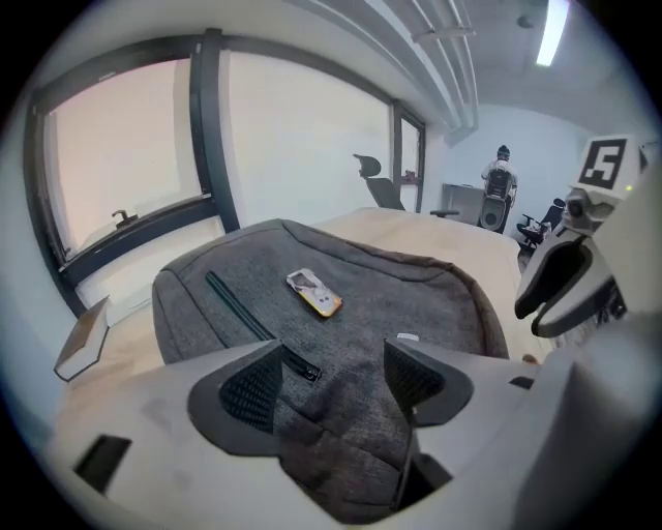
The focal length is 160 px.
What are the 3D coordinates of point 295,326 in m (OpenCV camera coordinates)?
(-0.040, 0.064, 0.154)

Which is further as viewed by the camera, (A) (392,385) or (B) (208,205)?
(B) (208,205)

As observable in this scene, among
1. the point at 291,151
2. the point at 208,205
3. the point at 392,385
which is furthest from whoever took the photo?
the point at 291,151

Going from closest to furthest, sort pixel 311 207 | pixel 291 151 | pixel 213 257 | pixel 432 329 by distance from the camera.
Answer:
pixel 432 329 → pixel 213 257 → pixel 291 151 → pixel 311 207

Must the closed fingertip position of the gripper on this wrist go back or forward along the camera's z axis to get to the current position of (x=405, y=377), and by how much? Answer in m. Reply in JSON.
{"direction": "back", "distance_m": 0.047}

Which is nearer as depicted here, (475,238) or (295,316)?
(295,316)

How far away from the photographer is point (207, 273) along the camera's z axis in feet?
0.517

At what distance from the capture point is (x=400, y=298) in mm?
188

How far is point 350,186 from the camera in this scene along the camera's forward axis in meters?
1.108

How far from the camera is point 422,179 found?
1.941 metres

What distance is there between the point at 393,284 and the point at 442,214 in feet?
4.241

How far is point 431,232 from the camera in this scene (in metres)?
0.487

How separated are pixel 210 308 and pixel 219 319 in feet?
0.056

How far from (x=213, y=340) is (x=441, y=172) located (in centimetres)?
288.3

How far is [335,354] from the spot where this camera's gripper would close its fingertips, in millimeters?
44

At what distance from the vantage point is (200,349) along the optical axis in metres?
0.103

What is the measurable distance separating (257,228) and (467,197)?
2962mm

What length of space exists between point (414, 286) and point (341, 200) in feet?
3.374

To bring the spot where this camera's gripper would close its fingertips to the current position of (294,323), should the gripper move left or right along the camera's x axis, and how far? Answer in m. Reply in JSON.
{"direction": "left", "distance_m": 0.050}

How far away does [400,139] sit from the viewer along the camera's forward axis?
1319mm

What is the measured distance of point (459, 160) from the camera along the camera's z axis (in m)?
1.741

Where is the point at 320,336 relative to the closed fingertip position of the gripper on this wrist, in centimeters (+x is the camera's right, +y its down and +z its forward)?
(-2.2, 2.1, 4.3)

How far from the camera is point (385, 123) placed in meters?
1.152

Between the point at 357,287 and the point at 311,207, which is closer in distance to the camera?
the point at 357,287

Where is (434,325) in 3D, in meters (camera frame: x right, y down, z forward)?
(0.111, 0.067, 0.149)

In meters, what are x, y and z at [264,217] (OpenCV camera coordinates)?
(-0.372, -0.253, 0.775)

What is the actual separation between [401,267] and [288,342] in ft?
0.664
